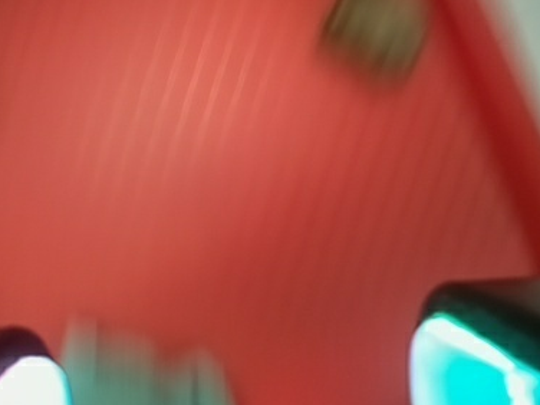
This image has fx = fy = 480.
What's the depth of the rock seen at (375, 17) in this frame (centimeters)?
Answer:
17.4 cm or so.
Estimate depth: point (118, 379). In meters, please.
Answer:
The depth is 0.185 m.
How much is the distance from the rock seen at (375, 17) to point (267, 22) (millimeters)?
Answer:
approx 41 mm
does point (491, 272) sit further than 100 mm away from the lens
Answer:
yes
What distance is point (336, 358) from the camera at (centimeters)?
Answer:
Roughly 19.3 cm.
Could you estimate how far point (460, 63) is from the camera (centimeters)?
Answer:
It's roughly 18.6 cm from the lens.
